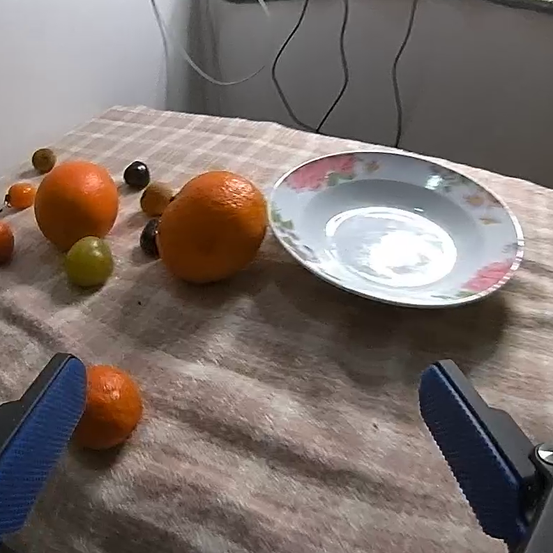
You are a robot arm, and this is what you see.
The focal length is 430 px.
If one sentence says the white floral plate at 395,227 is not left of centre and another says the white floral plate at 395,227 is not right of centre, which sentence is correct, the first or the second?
the first
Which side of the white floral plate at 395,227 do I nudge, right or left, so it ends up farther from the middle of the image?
left
